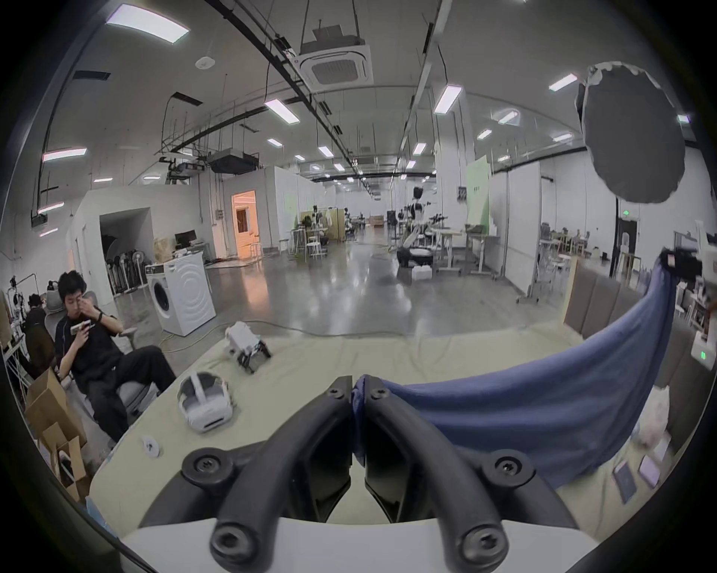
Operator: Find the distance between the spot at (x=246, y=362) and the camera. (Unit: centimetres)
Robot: 75.8 centimetres
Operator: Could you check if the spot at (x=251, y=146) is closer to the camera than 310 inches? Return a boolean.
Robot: true
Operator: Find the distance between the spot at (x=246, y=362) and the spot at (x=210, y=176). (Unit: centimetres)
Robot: 750.0 centimetres
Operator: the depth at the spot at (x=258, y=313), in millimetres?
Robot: 2367 millimetres
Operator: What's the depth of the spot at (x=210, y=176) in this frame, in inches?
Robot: 206.7 inches
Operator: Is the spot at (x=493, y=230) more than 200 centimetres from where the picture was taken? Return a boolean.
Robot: true
